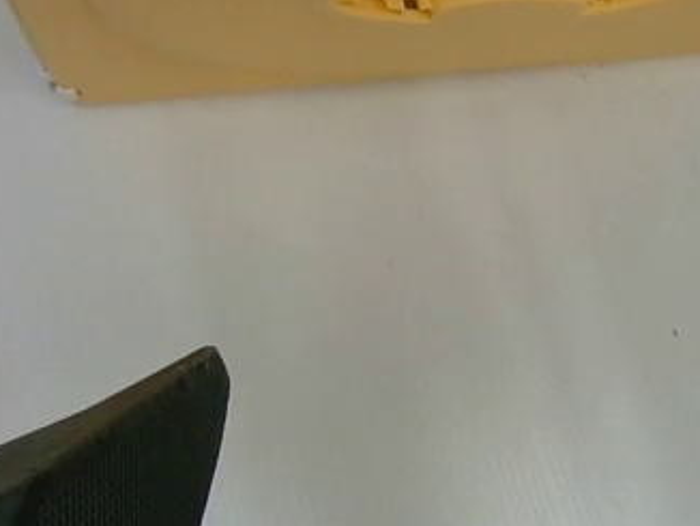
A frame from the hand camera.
The estimated depth of the spot at pixel 26,232 from the camera is 374 mm.
The distance from the camera to the spot at pixel 207,200 comes out to 385 mm.
The distance from the camera to the spot at pixel 134,391 is 124 mm.
From where the picture was taken, the spot at pixel 544,39 is about 347 mm away.
The z-distance from the camera to the spot at pixel 514,385 is 378 mm.
Seen from the camera, the spot at pixel 84,134 lies at a depth of 387 mm.
The camera sees the spot at pixel 638,481 at a depth of 372 mm.
